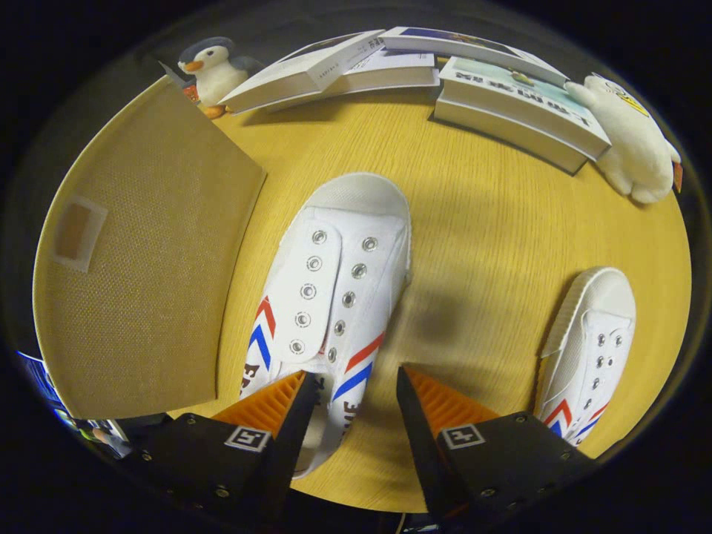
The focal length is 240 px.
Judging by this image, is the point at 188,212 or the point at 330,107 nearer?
the point at 188,212

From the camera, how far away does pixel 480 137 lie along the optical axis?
193 millimetres

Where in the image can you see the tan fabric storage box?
[134, 274]

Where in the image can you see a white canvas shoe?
[336,274]

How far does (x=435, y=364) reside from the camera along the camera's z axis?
0.147 metres

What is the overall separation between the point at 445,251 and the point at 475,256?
23mm

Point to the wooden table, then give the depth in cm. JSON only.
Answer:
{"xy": [483, 245], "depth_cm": 16.4}

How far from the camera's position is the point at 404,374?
5.17 inches

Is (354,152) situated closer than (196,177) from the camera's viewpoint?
No

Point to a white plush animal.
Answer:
[635, 149]

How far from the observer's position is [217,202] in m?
0.164

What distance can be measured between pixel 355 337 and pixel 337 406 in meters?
0.047

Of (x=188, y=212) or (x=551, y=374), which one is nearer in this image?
(x=551, y=374)

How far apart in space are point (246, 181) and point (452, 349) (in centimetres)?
23.0

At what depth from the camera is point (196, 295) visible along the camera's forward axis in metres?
0.158

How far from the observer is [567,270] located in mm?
142

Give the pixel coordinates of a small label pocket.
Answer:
(76,231)

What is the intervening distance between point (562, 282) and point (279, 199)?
259 mm

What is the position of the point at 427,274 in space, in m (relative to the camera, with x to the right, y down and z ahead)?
(0.050, 0.006, 0.166)

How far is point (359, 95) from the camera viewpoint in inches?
9.69

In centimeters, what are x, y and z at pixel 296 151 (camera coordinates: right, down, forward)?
(-6.4, -14.3, 23.0)

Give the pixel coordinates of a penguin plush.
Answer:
(213, 70)

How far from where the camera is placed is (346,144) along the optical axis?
219 mm
